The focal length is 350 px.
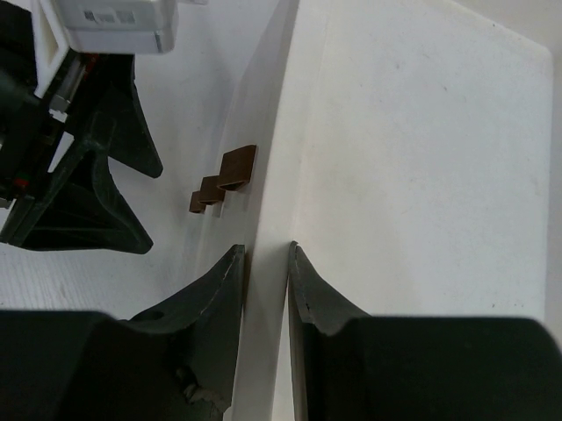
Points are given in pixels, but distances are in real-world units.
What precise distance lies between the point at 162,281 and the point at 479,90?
0.317m

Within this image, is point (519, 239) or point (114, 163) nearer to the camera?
point (519, 239)

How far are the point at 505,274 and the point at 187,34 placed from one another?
38.6 centimetres

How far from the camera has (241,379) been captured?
0.128 metres

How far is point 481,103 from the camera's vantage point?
19.4cm

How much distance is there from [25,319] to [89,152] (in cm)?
14.1

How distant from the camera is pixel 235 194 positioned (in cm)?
20.1

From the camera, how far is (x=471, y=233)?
184 millimetres

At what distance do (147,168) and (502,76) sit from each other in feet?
0.854

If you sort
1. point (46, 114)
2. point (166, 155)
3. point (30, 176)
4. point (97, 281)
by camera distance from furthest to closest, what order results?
1. point (166, 155)
2. point (97, 281)
3. point (30, 176)
4. point (46, 114)

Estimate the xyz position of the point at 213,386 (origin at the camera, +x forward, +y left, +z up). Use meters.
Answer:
(0.074, 0.015, -0.037)

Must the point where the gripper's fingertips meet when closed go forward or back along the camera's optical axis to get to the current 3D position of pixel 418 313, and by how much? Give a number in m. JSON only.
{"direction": "forward", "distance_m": 0.022}

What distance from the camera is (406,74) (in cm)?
17.7

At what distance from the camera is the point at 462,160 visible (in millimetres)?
185

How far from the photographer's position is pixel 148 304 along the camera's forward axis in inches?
13.66

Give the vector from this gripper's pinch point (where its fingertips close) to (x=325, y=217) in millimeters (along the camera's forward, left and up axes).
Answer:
(6, -26, 16)

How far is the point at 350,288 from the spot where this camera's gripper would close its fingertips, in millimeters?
43

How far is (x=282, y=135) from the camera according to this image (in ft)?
0.469

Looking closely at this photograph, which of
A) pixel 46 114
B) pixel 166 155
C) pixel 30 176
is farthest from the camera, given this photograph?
pixel 166 155

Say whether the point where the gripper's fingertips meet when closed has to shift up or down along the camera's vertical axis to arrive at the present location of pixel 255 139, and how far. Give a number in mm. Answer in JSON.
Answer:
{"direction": "up", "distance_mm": 56}

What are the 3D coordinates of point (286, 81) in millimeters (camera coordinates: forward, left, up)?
(146, -2, 57)

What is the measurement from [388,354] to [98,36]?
15.0 cm

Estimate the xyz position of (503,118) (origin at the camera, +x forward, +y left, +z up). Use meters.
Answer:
(0.199, -0.130, 0.057)

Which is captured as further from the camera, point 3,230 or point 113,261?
point 113,261

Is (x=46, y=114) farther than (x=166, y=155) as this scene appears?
No

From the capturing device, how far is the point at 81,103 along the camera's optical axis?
201 mm

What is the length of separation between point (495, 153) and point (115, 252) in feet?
1.085
